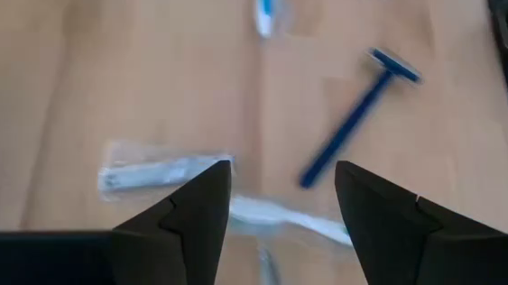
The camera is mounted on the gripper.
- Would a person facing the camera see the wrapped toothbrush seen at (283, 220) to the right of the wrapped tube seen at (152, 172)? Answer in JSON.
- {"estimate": "no"}
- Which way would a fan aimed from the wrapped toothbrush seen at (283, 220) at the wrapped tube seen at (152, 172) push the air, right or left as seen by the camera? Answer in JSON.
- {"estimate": "left"}
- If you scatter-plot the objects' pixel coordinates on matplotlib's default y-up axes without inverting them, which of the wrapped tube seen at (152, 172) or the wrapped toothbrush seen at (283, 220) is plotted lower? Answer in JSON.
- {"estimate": "the wrapped tube"}
